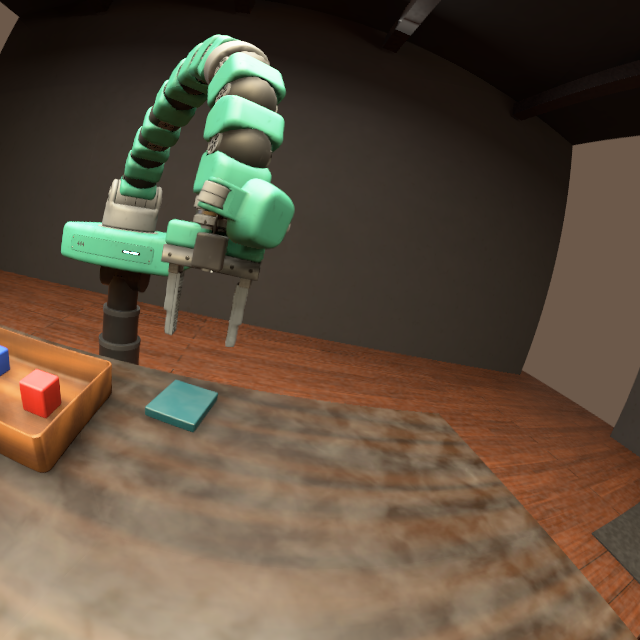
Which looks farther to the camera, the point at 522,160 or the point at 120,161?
the point at 522,160

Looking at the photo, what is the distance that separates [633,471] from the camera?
164.5 cm

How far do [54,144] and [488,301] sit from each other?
5939 millimetres

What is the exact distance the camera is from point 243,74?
27.7 cm

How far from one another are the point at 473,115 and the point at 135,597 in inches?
182.55

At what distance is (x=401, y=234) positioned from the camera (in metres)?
3.430

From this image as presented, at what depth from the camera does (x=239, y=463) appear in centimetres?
28.1

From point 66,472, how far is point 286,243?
3.218 m

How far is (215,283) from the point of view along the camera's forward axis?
3.245m

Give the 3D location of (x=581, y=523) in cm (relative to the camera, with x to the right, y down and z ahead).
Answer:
(149.6, 116.4, 109.8)

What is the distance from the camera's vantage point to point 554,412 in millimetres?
2885

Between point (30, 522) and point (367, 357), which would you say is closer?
point (30, 522)

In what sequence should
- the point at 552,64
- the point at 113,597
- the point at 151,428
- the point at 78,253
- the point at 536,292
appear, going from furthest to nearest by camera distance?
the point at 536,292, the point at 552,64, the point at 78,253, the point at 151,428, the point at 113,597

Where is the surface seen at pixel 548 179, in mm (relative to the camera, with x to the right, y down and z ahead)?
(3411, -2097, 3542)

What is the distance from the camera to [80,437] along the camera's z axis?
22.9 centimetres

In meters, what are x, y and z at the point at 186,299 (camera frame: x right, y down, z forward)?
(-1.451, -0.223, 3.233)

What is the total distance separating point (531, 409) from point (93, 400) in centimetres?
374.2

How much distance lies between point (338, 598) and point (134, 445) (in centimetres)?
22.5

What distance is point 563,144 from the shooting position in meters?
3.433

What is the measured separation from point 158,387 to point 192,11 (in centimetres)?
445.2

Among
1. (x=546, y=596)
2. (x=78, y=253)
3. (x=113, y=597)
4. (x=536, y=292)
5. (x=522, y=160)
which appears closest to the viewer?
(x=113, y=597)

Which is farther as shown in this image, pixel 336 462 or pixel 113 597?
pixel 336 462

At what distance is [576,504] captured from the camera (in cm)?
127.4
